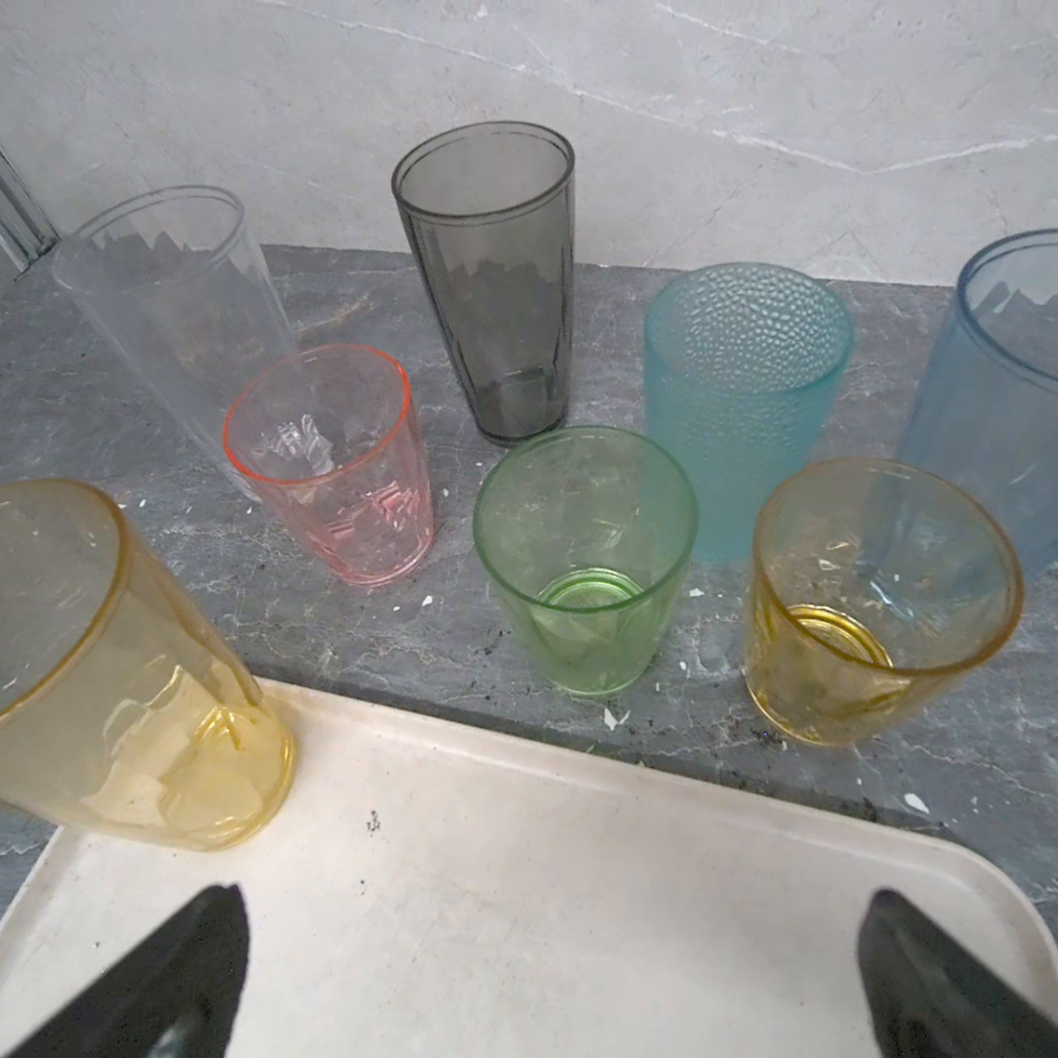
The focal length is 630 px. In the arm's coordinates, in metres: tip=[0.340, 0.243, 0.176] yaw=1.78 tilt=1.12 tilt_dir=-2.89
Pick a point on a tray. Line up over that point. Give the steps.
Tray: pixel (568, 919)
Where the gripper would land: (602, 1004)
Error right in the picture: about -0.012 m
Error up in the picture: about 0.025 m
Picture right, in the arm's axes = (cos(yaw), sin(yaw)) = (cos(1.78), sin(1.78)) = (-0.208, 0.978)
Picture up, in the arm's axes = (-sin(yaw), cos(yaw)) = (-0.978, -0.208)
Move = error right * picture right + error up * picture up = -0.012 * (-0.208, 0.978) + 0.025 * (-0.978, -0.208) = (-0.022, -0.017) m
Target = tip + move = (0.340, 0.243) + (-0.022, -0.017) = (0.318, 0.226) m
Distance to move = sqrt((-0.022)^2 + (-0.017)^2) = 0.028 m
Lined up before moving (within 0.02 m)? 0.028 >= 0.02, so no
